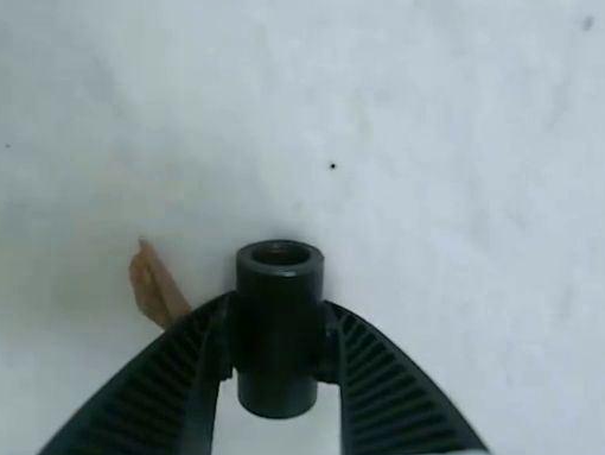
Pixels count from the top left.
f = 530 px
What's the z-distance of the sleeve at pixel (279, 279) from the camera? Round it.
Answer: The sleeve at pixel (279, 279) has a depth from the camera of 10 cm.
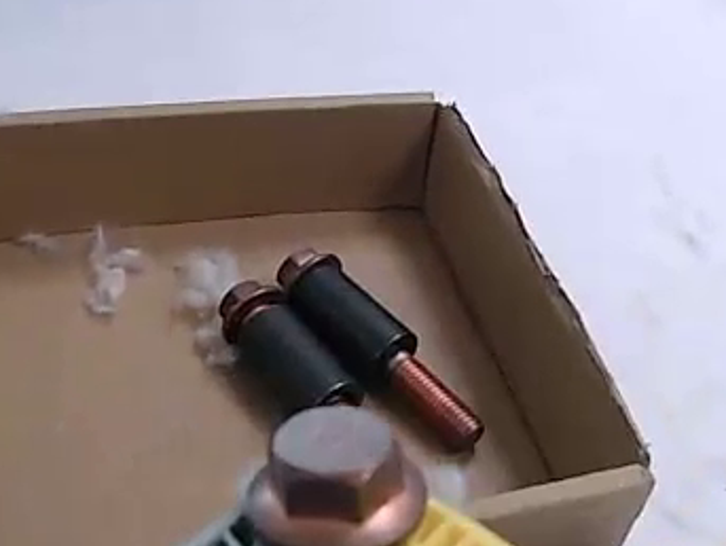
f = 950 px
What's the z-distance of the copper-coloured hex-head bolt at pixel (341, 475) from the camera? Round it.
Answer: The copper-coloured hex-head bolt at pixel (341, 475) has a depth from the camera of 11 cm.
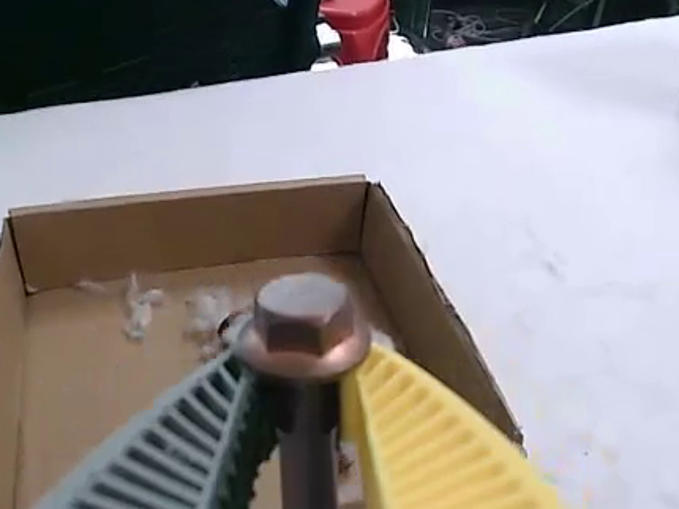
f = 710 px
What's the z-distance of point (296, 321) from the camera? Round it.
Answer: Point (296, 321) has a depth from the camera of 11 cm.
